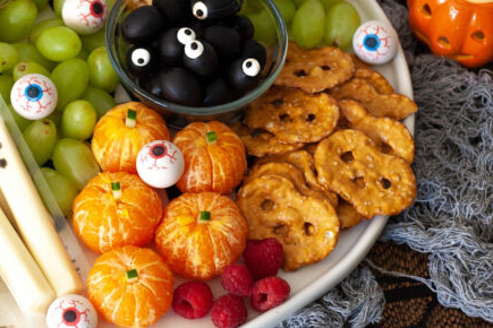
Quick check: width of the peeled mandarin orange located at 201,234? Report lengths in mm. 47
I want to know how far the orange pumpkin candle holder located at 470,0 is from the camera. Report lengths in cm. 77.4
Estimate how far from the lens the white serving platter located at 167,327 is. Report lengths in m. 0.699
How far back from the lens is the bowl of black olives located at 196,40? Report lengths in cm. 72.2
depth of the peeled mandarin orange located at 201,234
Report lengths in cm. 69.4
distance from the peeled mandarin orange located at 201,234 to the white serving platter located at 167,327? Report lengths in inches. 2.1
